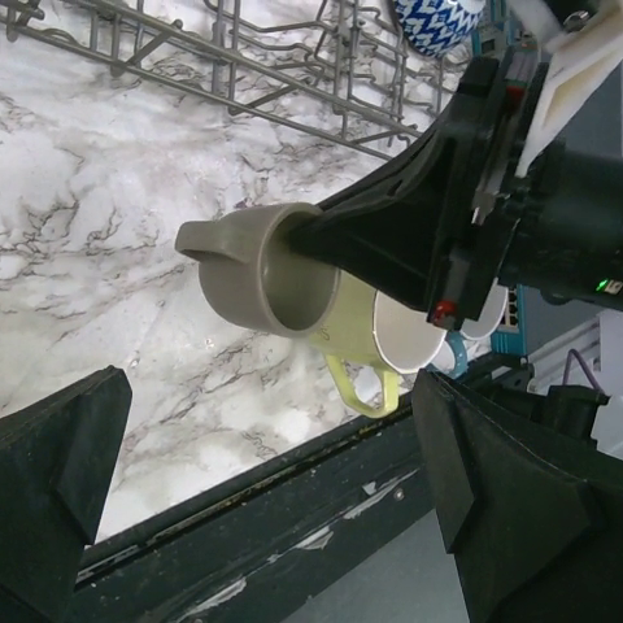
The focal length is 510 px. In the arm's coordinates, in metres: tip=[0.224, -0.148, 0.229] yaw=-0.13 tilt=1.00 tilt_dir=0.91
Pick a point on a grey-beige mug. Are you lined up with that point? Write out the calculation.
Grey-beige mug: pixel (286, 299)
Where the gripper would land, going straight down: (67, 331)
Error right in the picture ≈ 0.083 m
Error up in the picture ≈ 0.022 m
Picture right, in the arm's axes = (cos(yaw), sin(yaw)) = (cos(-0.13), sin(-0.13)) = (0.992, -0.130)
Picture up, in the arm's axes = (-sin(yaw), cos(yaw)) = (0.130, 0.992)
Move = error right · picture right + error up · picture up = 0.083 · (0.992, -0.130) + 0.022 · (0.130, 0.992) = (0.085, 0.011) m
New position = tip + move = (0.224, -0.148) + (0.085, 0.011) = (0.309, -0.137) m
Distance to move = √(0.085² + 0.011²) = 0.086 m
Lined up (within 0.02 m)? 0.086 ≥ 0.02, so no
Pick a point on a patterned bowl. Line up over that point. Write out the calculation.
Patterned bowl: pixel (436, 25)
Where the gripper would land, going straight down: (67, 331)
Error right in the picture ≈ 0.310 m
Error up in the picture ≈ 0.265 m
Picture right, in the arm's axes = (cos(yaw), sin(yaw)) = (cos(-0.13), sin(-0.13)) = (0.992, -0.130)
Picture up, in the arm's axes = (-sin(yaw), cos(yaw)) = (0.130, 0.992)
Move = error right · picture right + error up · picture up = 0.310 · (0.992, -0.130) + 0.265 · (0.130, 0.992) = (0.342, 0.223) m
New position = tip + move = (0.224, -0.148) + (0.342, 0.223) = (0.566, 0.075) m
Distance to move = √(0.342² + 0.223²) = 0.408 m
Already lined up (within 0.02 m)? 0.408 ≥ 0.02, so no
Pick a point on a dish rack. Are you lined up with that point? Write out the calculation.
Dish rack: pixel (373, 94)
Where the gripper would land, going straight down: (67, 331)
Error right in the picture ≈ 0.268 m
Error up in the picture ≈ 0.205 m
Picture right, in the arm's axes = (cos(yaw), sin(yaw)) = (cos(-0.13), sin(-0.13)) = (0.992, -0.130)
Picture up, in the arm's axes = (-sin(yaw), cos(yaw)) = (0.130, 0.992)
Move = error right · picture right + error up · picture up = 0.268 · (0.992, -0.130) + 0.205 · (0.130, 0.992) = (0.293, 0.169) m
New position = tip + move = (0.224, -0.148) + (0.293, 0.169) = (0.517, 0.021) m
Distance to move = √(0.293² + 0.169²) = 0.338 m
Lined up (within 0.02 m)? 0.338 ≥ 0.02, so no
